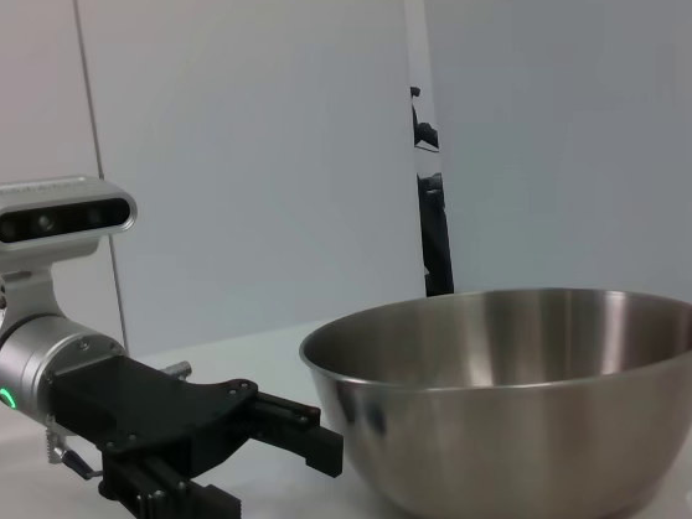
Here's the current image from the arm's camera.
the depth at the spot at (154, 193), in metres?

0.862 m

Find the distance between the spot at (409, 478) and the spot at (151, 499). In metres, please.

0.136 m

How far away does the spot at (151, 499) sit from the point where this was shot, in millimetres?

311 mm

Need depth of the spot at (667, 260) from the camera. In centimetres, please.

70.6 cm

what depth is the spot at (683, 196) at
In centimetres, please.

67.7 cm

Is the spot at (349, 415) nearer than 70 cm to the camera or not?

yes

